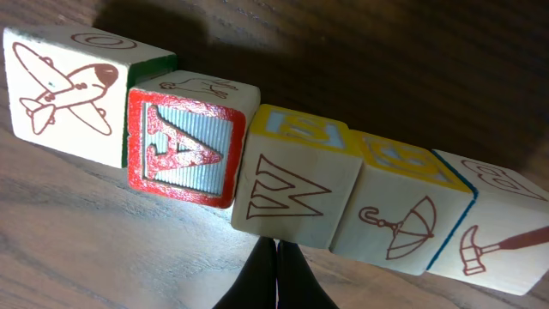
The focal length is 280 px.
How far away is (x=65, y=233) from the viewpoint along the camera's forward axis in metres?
0.129

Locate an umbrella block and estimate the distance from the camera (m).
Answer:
(403, 215), 0.073 m

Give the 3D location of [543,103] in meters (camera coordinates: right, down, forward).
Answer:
(0.087, -0.016, 0.088)

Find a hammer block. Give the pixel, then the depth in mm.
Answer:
(502, 240), 75 mm

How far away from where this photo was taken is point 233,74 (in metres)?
0.093

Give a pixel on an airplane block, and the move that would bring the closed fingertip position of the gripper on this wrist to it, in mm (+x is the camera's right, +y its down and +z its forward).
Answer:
[64,89], offset (-48, -50, -31)

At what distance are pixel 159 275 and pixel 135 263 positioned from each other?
13 mm

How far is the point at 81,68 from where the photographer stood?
0.062 m

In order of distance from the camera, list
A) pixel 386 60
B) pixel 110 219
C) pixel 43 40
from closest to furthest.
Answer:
pixel 43 40 < pixel 386 60 < pixel 110 219

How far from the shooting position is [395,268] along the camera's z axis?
8.1 centimetres

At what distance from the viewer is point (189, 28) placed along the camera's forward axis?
0.089 m

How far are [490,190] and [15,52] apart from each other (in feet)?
0.388

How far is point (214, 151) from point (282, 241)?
0.114 ft

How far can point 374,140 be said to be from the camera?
0.089m

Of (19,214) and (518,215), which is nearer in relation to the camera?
(518,215)

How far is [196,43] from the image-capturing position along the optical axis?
0.296 ft

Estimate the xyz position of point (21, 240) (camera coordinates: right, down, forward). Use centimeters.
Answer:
(-12.1, 4.2, 13.3)

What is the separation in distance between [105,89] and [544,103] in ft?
0.420

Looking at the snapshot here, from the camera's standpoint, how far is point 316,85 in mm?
92
